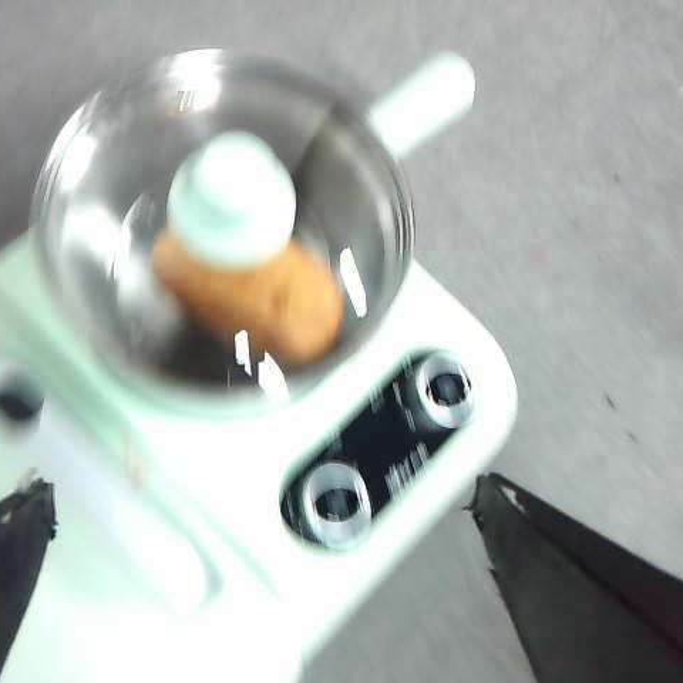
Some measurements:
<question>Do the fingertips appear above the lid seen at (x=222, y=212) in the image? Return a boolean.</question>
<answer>false</answer>
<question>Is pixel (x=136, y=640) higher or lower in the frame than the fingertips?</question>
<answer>lower</answer>
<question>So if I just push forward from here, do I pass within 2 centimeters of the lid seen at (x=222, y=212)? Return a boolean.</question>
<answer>false</answer>
